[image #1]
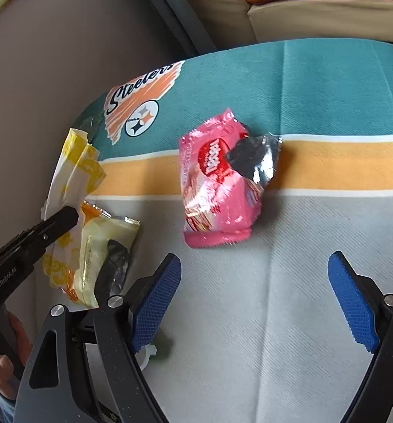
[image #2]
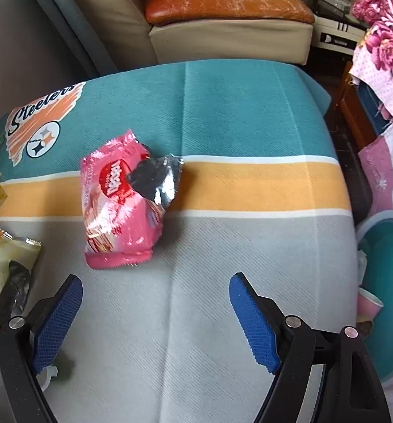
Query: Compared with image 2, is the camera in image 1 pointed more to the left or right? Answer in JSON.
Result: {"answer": "left"}
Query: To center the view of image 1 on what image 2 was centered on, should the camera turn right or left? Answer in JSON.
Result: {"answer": "right"}
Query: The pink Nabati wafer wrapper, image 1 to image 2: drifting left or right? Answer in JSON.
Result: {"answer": "left"}
